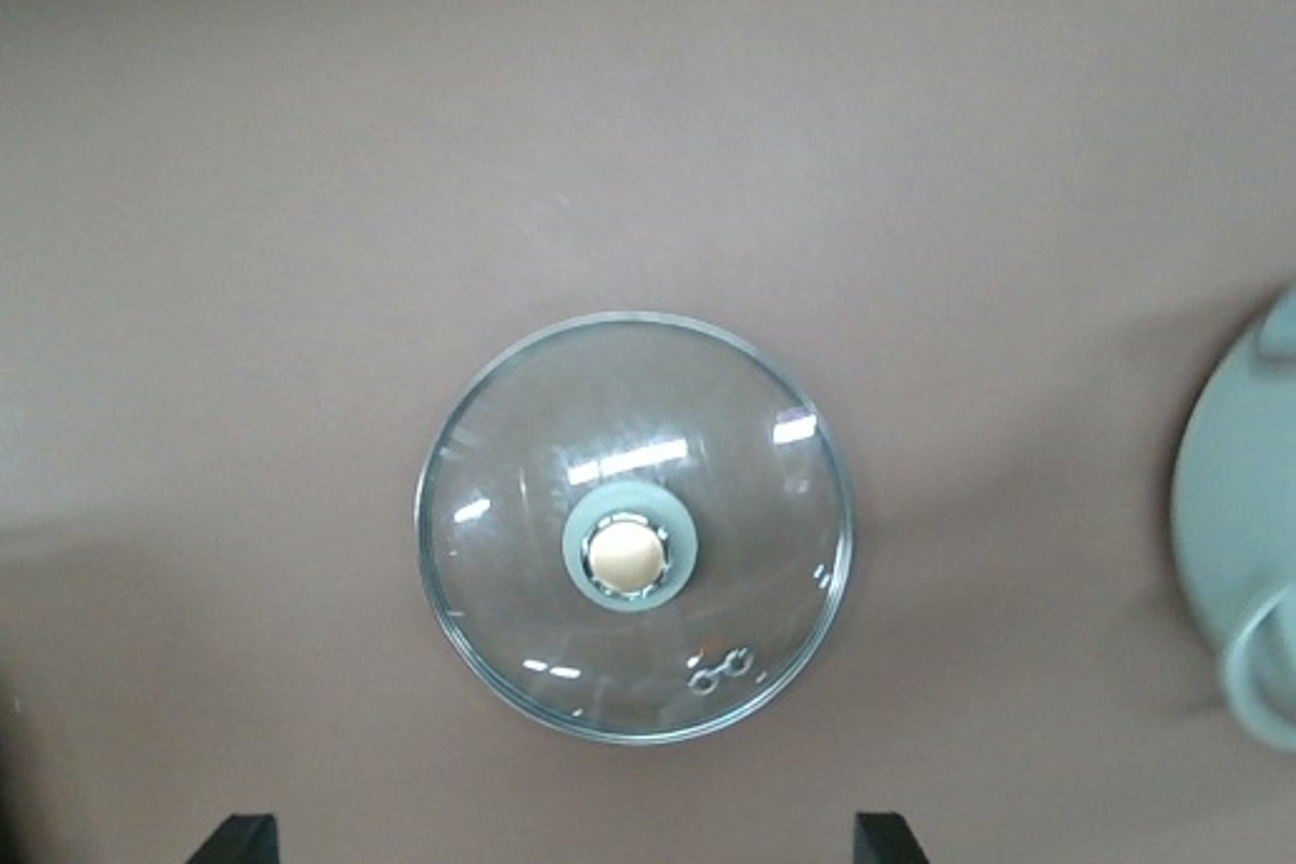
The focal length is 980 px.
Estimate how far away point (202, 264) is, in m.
0.53
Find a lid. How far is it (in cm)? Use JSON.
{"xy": [636, 501], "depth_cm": 51.0}
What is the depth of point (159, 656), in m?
0.56
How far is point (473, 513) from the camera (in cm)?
53.6
